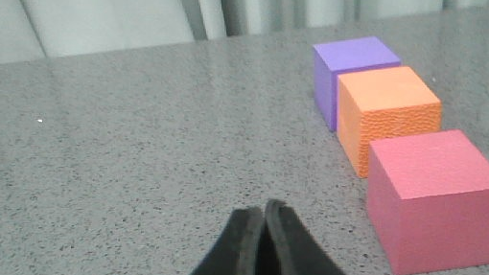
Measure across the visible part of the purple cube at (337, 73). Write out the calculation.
Physical size: about 7.8 cm
Endpoints: (315, 96), (375, 36)
Size in pixels = sqrt((375 - 315)^2 + (96 - 36)^2) = 85 px
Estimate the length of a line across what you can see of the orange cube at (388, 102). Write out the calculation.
Physical size: about 8.3 cm
Endpoints: (337, 136), (422, 81)
Size in pixels = sqrt((422 - 337)^2 + (136 - 81)^2) = 101 px
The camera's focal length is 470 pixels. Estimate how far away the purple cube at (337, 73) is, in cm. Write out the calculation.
Depth = focal length * physical size / size in pixels = 470 * 7.8 / 85 = 43.1 cm
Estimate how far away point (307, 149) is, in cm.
40.0
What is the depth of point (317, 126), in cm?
43.0
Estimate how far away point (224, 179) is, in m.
0.37
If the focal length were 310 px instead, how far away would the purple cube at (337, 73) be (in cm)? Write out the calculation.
Depth = focal length * physical size / size in pixels = 310 * 7.8 / 85 = 28.4 cm
